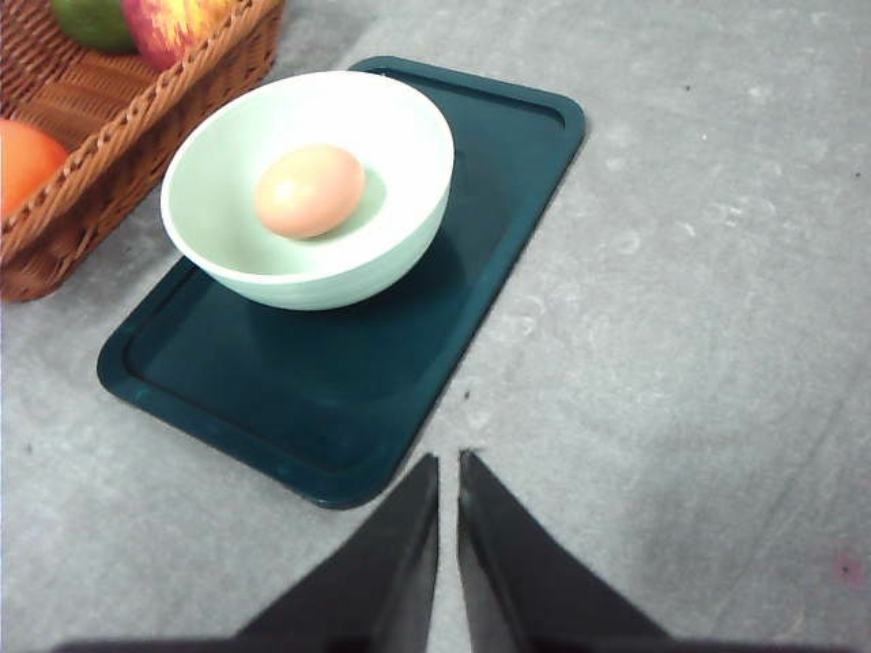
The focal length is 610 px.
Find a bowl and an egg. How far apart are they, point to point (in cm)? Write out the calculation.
Bowl: at (370, 114), depth ≈ 31.4 cm
Egg: at (309, 191), depth ≈ 29.4 cm
Gap across the image ≈ 5.1 cm
Depth gap = 31.4 − 29.4 = 2.0 cm
Distance = √(gap across the image² + depth gap²) = √(5.1² + 2.0²) = 5.5 cm
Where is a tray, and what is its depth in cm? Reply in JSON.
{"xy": [319, 400], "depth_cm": 28.2}
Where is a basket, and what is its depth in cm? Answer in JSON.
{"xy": [123, 128], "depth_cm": 30.2}
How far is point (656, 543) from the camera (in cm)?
24.0
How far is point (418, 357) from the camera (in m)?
0.288
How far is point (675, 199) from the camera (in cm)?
32.9
